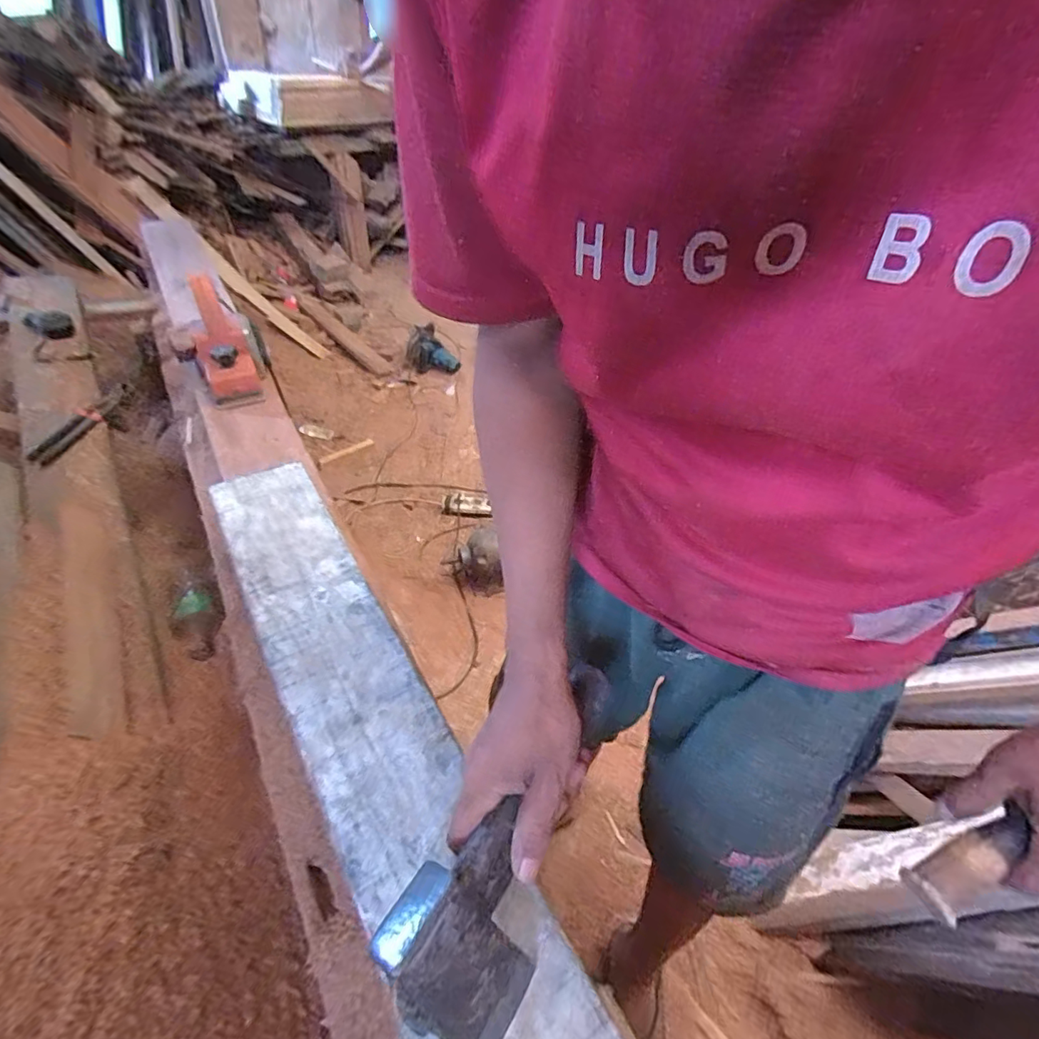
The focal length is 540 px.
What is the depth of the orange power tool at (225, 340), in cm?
91.1
